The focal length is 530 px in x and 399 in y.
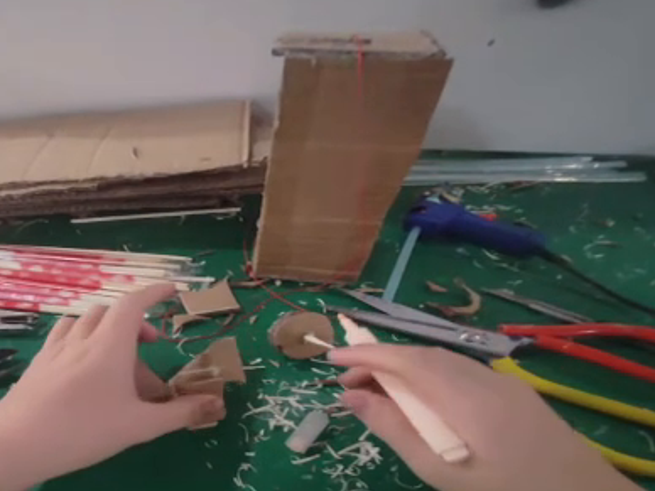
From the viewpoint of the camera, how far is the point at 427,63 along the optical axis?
31.5 centimetres

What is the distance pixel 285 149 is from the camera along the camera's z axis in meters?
0.341

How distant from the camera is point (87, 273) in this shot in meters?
0.396

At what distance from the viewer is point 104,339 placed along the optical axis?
0.237 meters

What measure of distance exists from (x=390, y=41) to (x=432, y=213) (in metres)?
0.205

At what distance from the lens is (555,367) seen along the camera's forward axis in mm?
366

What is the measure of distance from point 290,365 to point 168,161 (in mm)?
237

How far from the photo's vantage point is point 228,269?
1.404 feet

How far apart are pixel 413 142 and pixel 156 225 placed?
20.36 inches

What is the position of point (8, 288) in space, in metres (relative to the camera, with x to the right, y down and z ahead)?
(-0.244, 0.038, 0.367)

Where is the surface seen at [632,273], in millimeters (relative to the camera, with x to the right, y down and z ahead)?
(230, 36, 491)

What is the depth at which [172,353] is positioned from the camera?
33.4 cm

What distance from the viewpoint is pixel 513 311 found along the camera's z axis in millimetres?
425

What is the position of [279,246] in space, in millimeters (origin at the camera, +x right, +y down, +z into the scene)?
(-36, 1, 401)

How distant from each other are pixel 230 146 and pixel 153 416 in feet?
0.974

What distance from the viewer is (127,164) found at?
42.8 centimetres

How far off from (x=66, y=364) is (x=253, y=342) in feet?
0.506
